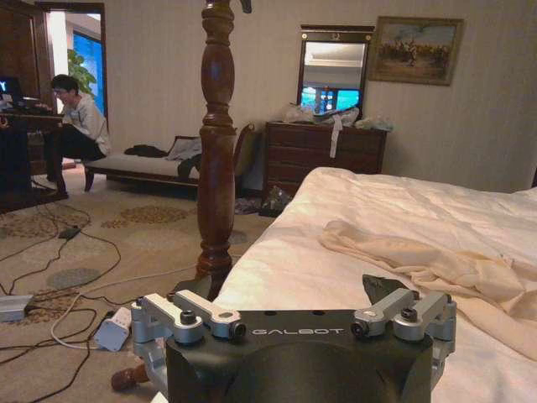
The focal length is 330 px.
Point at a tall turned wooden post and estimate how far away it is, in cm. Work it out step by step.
Pixel: (216, 180)
Opposite edges: (203, 149), (232, 150)
Size in pixels = √((232 - 203)² + (150 - 149)²) = 29 px
Physical size ≈ 7.2 cm
Depth = focal length × physical size / size in pixels = 330 × 7.2 / 29 = 81.9 cm
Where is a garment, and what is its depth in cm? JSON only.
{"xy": [86, 117], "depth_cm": 325.1}
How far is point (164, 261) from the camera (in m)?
2.021
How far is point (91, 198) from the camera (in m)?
3.315
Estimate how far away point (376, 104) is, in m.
3.576
